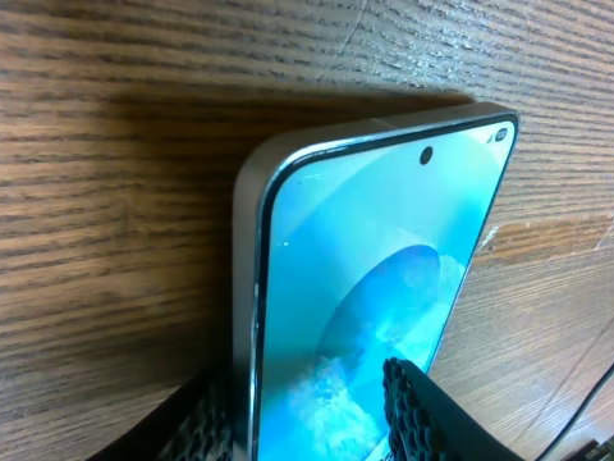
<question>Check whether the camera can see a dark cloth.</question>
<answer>no</answer>
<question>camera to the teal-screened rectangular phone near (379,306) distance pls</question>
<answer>92 millimeters</answer>
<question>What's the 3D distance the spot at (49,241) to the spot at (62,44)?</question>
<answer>28 millimeters</answer>
